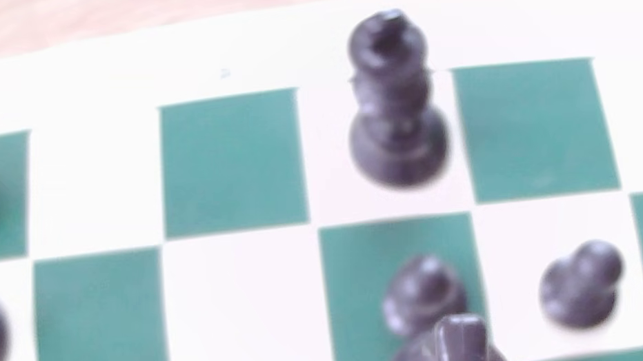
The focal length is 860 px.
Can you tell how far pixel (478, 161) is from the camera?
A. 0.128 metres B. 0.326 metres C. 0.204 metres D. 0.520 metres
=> C.
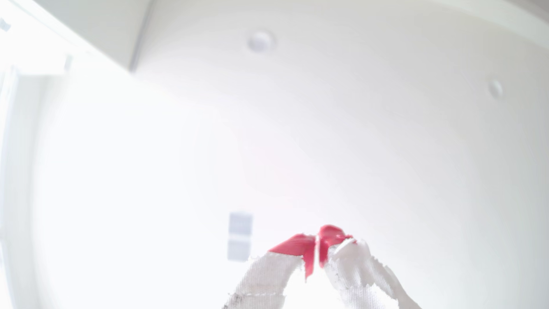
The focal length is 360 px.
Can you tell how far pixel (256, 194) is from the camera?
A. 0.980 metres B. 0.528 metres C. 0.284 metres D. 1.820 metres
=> B.
